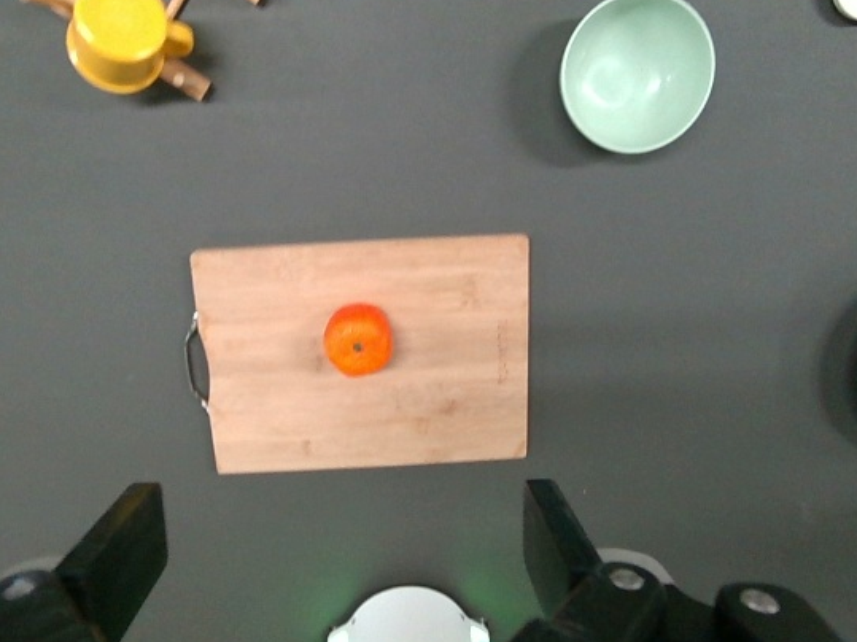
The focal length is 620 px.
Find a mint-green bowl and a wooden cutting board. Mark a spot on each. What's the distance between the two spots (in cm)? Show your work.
Mint-green bowl: at (639, 54), depth: about 56.4 cm
Wooden cutting board: at (449, 401), depth: about 64.1 cm
Offset across the image: about 37.3 cm
Depth offset = 64.1 - 56.4 = 7.7 cm
Distance = sqrt(offset across the image^2 + depth offset^2) = sqrt(37.3^2 + 7.7^2) = 38.1 cm
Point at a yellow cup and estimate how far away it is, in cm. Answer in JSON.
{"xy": [120, 35], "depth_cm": 46.2}
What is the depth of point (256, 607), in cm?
70.6
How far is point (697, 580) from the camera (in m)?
0.712
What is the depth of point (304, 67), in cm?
57.4
